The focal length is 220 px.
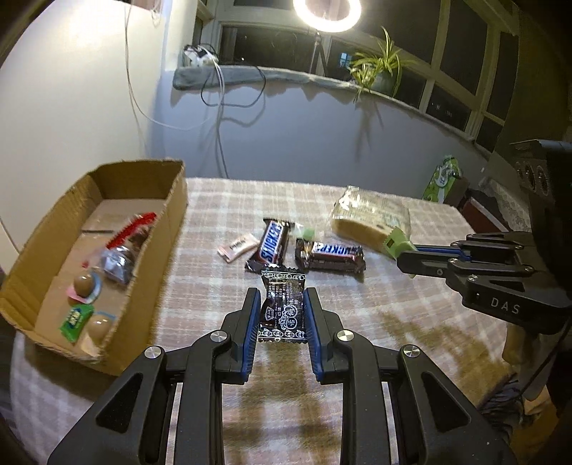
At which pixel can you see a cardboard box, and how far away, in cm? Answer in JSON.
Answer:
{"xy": [172, 215], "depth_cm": 21.3}

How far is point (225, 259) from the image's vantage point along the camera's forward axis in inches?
9.06

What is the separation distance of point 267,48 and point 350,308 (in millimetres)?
1416

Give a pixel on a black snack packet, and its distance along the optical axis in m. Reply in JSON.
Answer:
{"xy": [283, 308], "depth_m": 0.115}

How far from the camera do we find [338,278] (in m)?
0.23

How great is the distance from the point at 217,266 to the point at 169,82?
0.65 meters

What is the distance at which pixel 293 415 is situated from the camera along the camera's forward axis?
0.408 feet

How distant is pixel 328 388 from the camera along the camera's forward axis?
0.472 feet

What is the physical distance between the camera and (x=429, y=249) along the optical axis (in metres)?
0.15

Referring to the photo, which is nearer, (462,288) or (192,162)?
(462,288)

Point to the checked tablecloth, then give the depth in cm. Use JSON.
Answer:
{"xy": [375, 304], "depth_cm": 21.4}

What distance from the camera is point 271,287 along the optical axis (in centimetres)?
12.5

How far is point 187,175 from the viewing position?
73.4 cm

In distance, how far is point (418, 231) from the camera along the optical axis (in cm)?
33.3

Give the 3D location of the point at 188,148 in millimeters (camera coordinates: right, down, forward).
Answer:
(-322, -307, 666)

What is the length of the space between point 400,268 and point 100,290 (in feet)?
0.92

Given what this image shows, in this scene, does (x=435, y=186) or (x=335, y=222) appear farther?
(x=435, y=186)

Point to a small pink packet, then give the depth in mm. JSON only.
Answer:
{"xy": [238, 247], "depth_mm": 241}

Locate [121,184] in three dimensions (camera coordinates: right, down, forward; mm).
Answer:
(-241, -80, 260)

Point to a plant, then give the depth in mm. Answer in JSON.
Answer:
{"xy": [379, 64], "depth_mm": 524}

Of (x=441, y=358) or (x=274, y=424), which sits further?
(x=441, y=358)

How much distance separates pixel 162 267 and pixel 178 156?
2.072ft
